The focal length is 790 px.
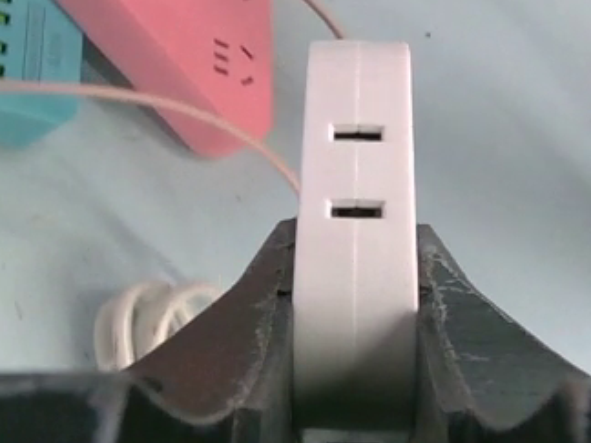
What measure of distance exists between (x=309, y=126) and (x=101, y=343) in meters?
0.220

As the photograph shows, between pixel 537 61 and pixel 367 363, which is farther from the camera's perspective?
pixel 537 61

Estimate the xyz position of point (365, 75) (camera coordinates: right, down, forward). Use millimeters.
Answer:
(11, -23, 120)

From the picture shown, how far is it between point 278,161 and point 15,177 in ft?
0.350

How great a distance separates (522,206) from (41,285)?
242 mm

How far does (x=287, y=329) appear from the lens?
0.095m

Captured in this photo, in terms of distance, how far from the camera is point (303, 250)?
10.6cm

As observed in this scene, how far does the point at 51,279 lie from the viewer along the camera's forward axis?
32.2 cm

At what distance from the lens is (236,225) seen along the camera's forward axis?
355 millimetres

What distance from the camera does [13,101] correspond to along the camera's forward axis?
298 mm

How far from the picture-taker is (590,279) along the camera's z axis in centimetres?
41.6

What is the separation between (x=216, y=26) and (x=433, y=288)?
0.813 feet

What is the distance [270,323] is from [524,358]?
1.20 inches

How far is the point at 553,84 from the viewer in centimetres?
44.7

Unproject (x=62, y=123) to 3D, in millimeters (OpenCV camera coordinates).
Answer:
(-89, -39, 310)

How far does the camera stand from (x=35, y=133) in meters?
0.316

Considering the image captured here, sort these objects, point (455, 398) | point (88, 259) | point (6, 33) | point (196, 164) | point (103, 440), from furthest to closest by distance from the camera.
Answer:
point (196, 164), point (88, 259), point (6, 33), point (455, 398), point (103, 440)

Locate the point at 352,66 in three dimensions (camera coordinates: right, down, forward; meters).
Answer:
(0.009, -0.024, 0.121)

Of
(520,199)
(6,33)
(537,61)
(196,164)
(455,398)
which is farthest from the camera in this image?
(537,61)

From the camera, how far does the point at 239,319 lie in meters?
0.099

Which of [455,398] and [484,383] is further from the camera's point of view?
[455,398]

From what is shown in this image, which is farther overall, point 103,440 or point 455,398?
point 455,398

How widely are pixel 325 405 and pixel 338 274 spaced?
36mm
